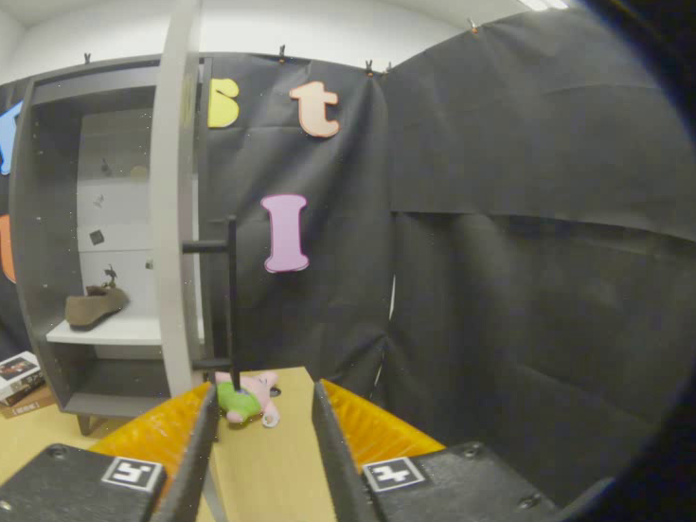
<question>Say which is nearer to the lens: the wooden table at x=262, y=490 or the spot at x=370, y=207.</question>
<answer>wooden table at x=262, y=490</answer>
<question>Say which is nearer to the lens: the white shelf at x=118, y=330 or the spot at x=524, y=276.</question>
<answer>white shelf at x=118, y=330</answer>
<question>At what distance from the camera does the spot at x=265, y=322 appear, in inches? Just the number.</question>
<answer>46.7</answer>
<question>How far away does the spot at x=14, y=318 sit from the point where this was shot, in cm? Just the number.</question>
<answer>62.5</answer>
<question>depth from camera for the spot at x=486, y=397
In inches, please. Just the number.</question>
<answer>36.1</answer>
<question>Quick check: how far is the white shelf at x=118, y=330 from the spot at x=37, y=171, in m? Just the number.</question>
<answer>0.437</answer>
